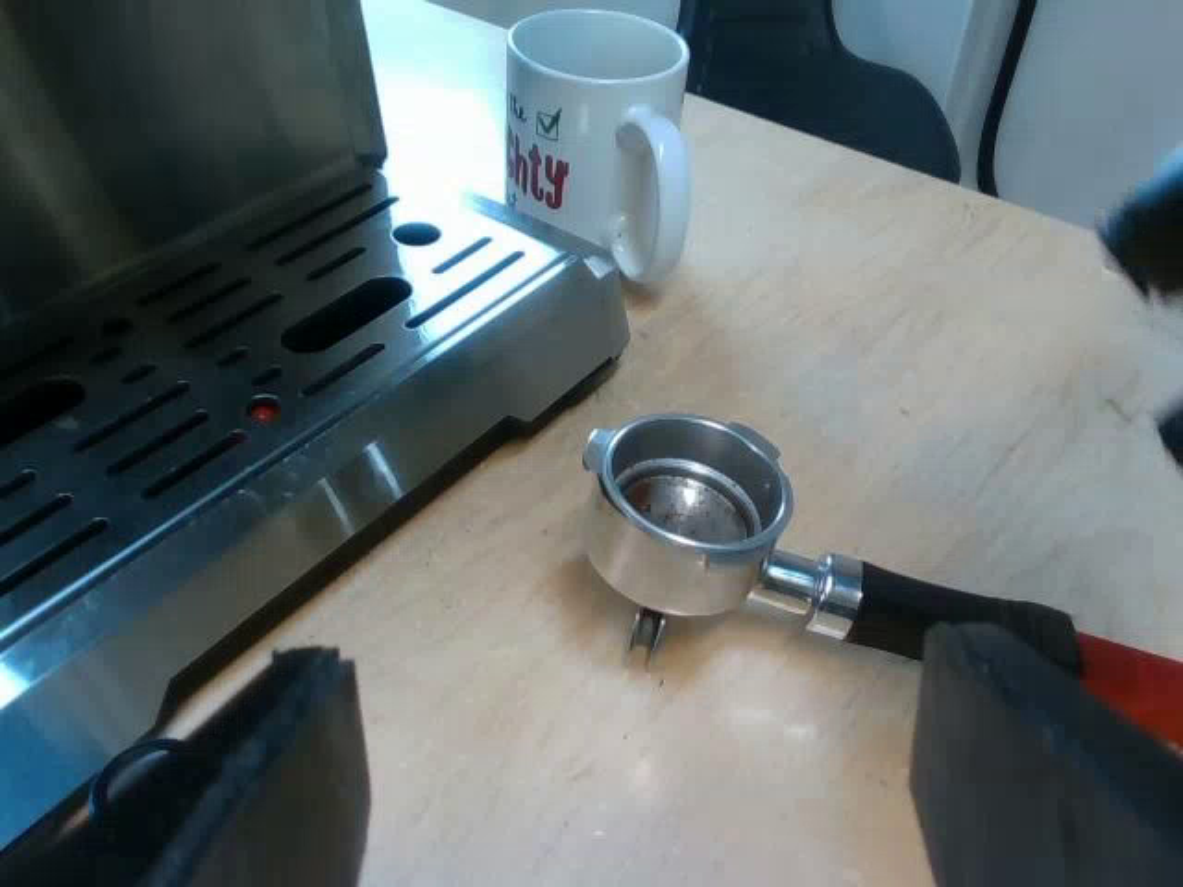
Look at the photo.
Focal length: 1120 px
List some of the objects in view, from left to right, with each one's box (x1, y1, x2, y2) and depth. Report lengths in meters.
- silver espresso machine: [0, 0, 628, 846]; 0.376 m
- white mug: [506, 9, 689, 283]; 0.487 m
- silver portafilter: [584, 414, 1079, 674]; 0.347 m
- black chair: [678, 0, 959, 181]; 1.134 m

